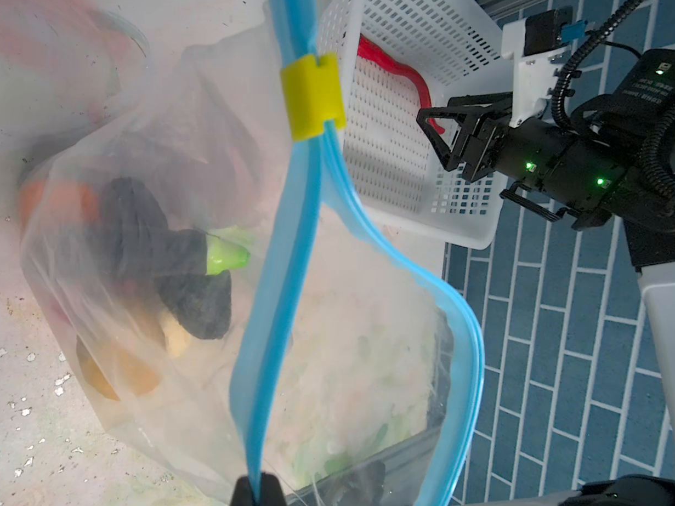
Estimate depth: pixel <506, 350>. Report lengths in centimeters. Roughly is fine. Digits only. 75
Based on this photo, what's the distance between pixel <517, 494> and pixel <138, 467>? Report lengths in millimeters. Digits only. 680
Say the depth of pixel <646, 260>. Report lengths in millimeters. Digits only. 358
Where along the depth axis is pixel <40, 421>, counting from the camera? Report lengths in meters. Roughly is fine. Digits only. 0.28
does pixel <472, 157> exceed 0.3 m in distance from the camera Yes.
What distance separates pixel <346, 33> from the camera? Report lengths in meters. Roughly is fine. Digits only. 0.38
